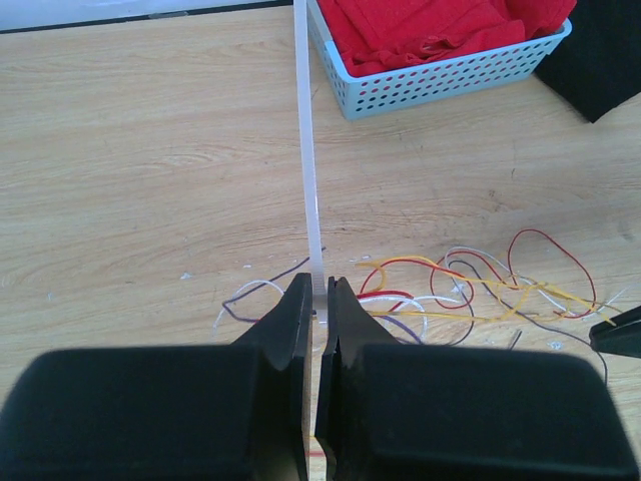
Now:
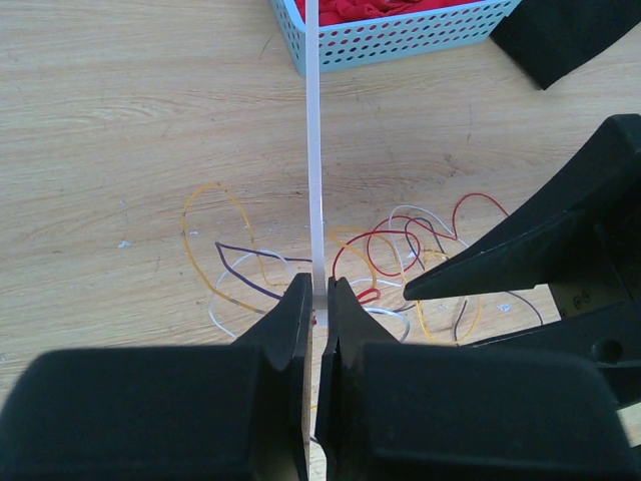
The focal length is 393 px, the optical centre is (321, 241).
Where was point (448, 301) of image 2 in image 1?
[494, 335]
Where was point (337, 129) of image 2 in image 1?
[380, 168]
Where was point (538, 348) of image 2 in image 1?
moved
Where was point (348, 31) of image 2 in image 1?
[389, 79]
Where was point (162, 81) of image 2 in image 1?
[222, 130]
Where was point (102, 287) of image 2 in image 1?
[166, 314]
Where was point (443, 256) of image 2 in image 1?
[487, 290]
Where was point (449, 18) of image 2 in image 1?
[488, 60]
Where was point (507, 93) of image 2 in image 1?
[552, 128]
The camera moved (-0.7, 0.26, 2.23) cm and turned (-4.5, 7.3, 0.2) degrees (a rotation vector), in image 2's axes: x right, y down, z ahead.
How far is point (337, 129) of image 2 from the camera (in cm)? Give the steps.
Match in image 1: (380, 168)
Lens distortion: small
Without the rotation = (380, 168) rotated by (4.5, -7.3, -0.2) degrees = (330, 136)
Parallax in x = 330 - 337 = -7 px, too small to triangulate
Depth by eye: about 45.6 cm
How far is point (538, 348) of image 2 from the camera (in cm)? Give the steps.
Match in image 1: it moved, so can't triangulate
Depth by eye: about 14.9 cm
